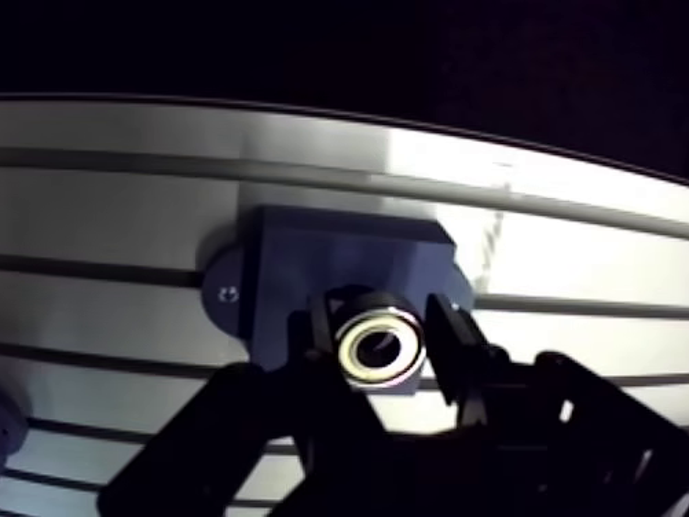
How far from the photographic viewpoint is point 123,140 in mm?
189

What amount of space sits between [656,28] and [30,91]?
0.288 metres

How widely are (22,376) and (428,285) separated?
0.670 ft

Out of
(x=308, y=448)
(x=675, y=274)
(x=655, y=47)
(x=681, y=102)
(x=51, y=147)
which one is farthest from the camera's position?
(x=675, y=274)

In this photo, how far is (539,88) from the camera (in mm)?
213

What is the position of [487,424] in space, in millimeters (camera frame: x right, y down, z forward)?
(31, 35, 105)

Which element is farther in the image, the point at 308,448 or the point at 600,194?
the point at 600,194

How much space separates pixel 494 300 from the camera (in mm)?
250

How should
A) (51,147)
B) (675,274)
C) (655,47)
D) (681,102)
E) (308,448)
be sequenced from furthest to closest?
1. (675,274)
2. (681,102)
3. (655,47)
4. (51,147)
5. (308,448)

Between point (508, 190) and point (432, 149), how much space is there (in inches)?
1.58

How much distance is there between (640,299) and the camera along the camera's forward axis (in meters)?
0.260

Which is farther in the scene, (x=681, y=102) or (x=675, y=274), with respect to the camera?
(x=675, y=274)

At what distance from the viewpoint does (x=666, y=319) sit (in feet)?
0.893

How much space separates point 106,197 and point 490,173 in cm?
16.0

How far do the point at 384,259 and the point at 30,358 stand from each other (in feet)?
0.588

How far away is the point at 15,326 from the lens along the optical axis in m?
0.217

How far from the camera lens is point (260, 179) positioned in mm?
207

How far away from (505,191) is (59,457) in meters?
0.276

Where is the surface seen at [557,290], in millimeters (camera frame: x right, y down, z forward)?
(107, 16, 249)

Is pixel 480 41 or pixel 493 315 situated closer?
pixel 480 41

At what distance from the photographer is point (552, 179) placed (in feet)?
0.730

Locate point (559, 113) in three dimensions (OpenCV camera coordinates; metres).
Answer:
(0.098, -0.065, 0.219)

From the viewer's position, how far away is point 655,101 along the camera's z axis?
22.7cm
